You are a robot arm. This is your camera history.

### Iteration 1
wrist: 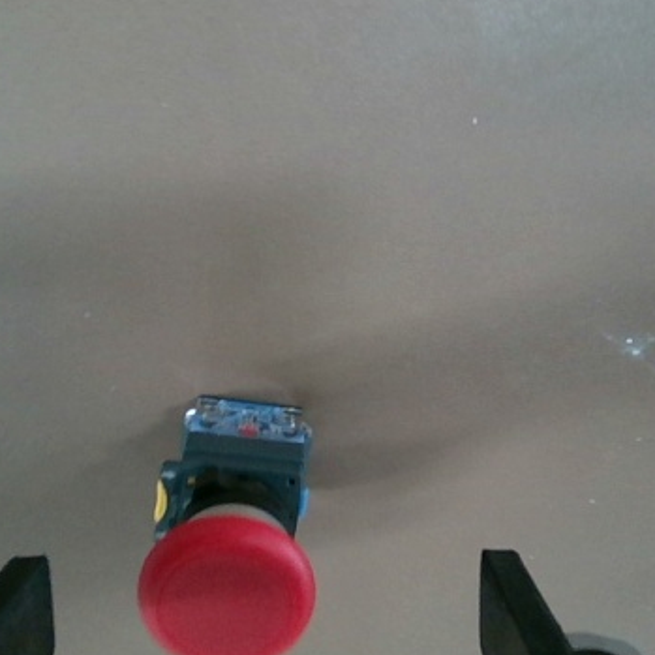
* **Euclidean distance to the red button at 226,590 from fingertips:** 1.3 centimetres

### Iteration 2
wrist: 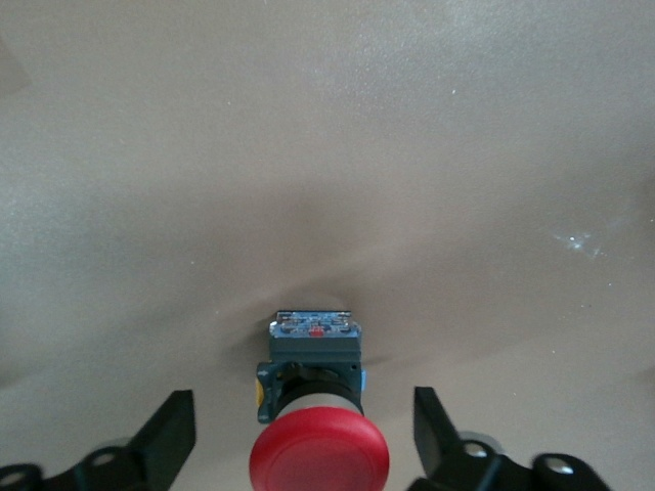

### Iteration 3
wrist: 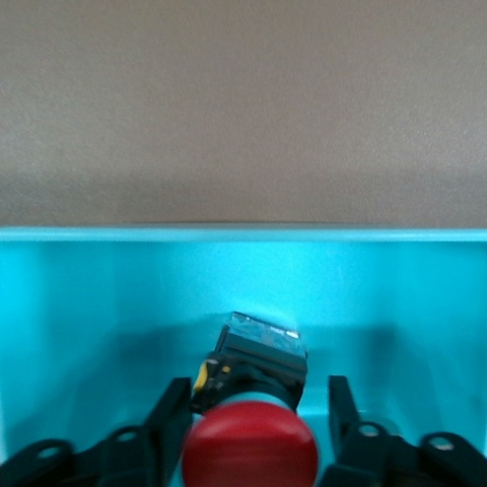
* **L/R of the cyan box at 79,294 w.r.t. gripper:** left
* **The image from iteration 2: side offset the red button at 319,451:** 0.7 centimetres right
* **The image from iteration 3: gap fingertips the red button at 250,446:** 6.4 centimetres
